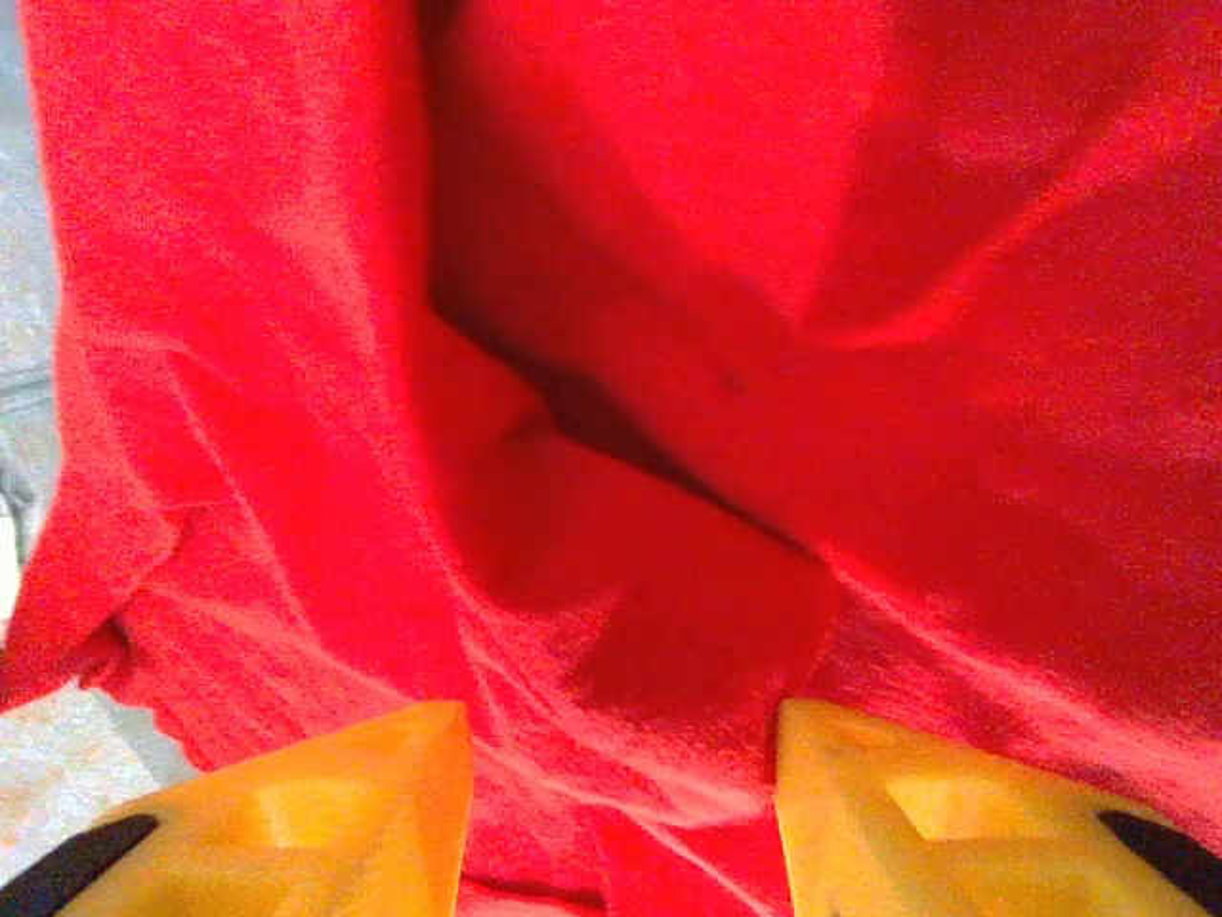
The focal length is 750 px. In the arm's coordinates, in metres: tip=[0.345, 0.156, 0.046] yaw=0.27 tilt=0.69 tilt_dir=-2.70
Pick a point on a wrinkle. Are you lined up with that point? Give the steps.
Wrinkle: pixel (573, 411)
Going straight down, the gripper lands at: (626, 728)
Error right in the picture ≈ -0.025 m
Error up in the picture ≈ 0.029 m
Picture right, in the arm's axes = (cos(yaw), sin(yaw)) = (cos(0.27), sin(0.27)) = (0.964, 0.267)
Picture up, in the arm's axes = (-sin(yaw), cos(yaw)) = (-0.267, 0.964)
Move = error right · picture right + error up · picture up = -0.025 · (0.964, 0.267) + 0.029 · (-0.267, 0.964) = (-0.032, 0.021) m
New position = tip + move = (0.345, 0.156) + (-0.032, 0.021) = (0.313, 0.177) m
Distance to move = √((-0.032)² + 0.021²) = 0.038 m
Lined up (within 0.02 m)? 0.038 ≥ 0.02, so no
